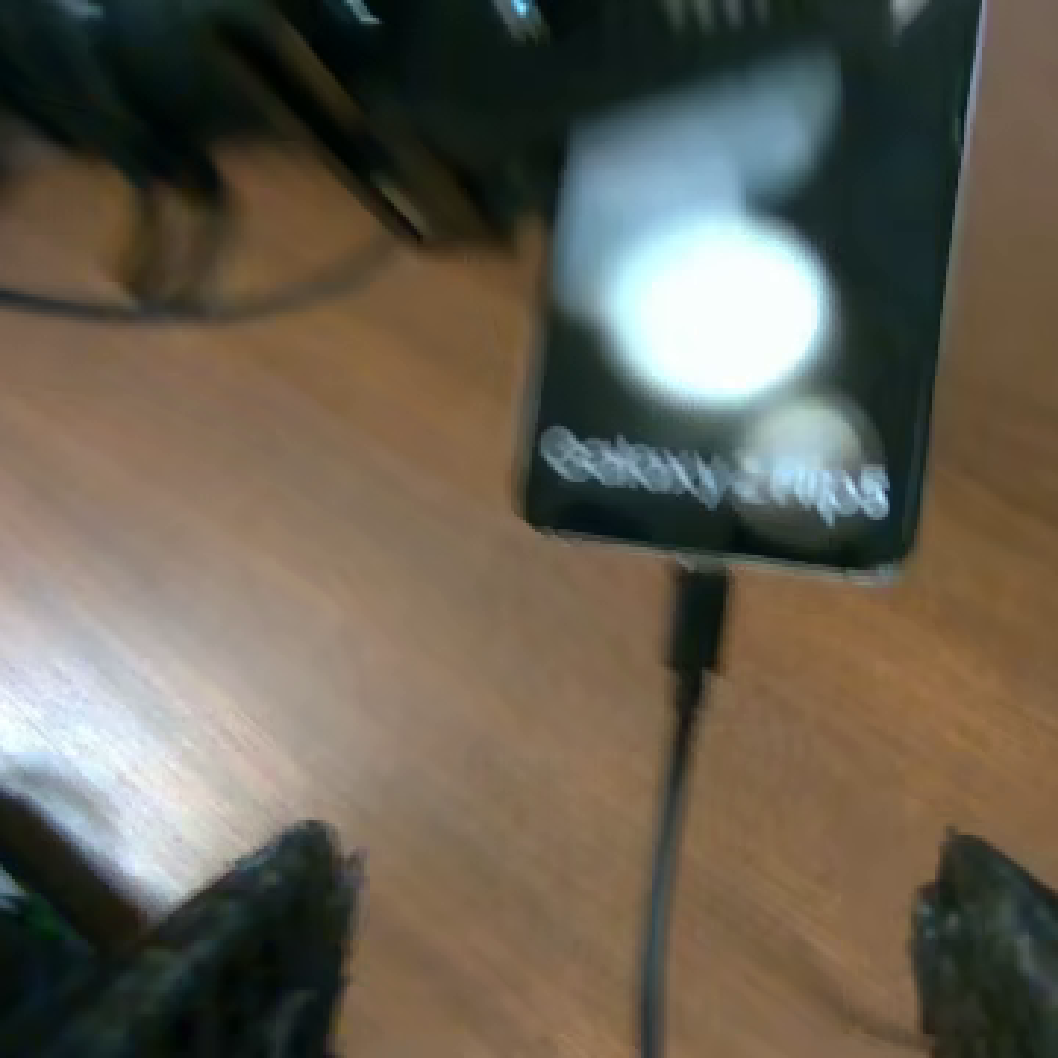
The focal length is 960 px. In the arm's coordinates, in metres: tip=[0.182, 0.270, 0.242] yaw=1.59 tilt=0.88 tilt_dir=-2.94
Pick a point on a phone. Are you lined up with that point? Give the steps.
Phone: at (727, 415)
Where the gripper would land if it went straight down: (802, 938)
Offset right in the picture ≈ 0.005 m (measured parallel to the ground, though from here the point appears left of the landing spot)
Offset up in the picture ≈ 0.079 m
Picture right, in the arm's axes = (cos(yaw), sin(yaw)) = (cos(1.59), sin(1.59)) = (-0.019, 1.000)
Picture up, in the arm's axes = (-sin(yaw), cos(yaw)) = (-1.000, -0.019)
Move = offset right × picture right + offset up × picture up = 0.005 × (-0.019, 1.000) + 0.079 × (-1.000, -0.019) = (-0.079, 0.003) m
New position = tip + move = (0.182, 0.270) + (-0.079, 0.003) = (0.103, 0.273) m
Distance to move = √((-0.079)² + 0.003²) = 0.079 m
Lined up (within 0.02 m)? 0.079 ≥ 0.02, so no
